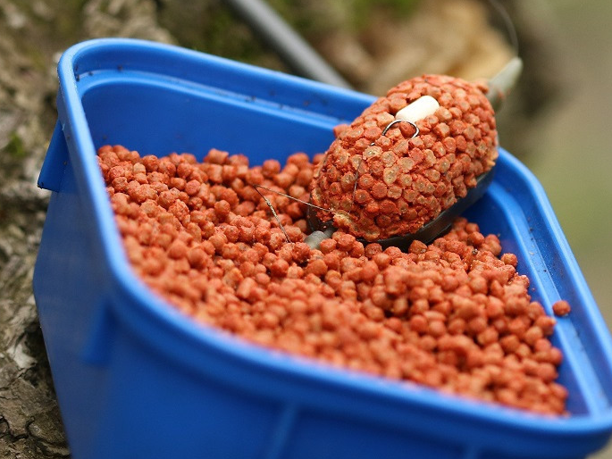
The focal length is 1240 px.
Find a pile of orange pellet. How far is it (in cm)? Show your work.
Pixel: (331, 283)
Edge pixels: (108, 190), (558, 365)
Size in the image = sqrt((558 - 108)^2 + (365 - 190)^2) = 483 px
True size: about 11.0 cm
Depth = focal length * true size / size in the image = 1240 * 11.0 / 483 = 28.2 cm
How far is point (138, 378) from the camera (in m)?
0.244
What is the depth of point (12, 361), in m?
0.318
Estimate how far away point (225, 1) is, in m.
0.412
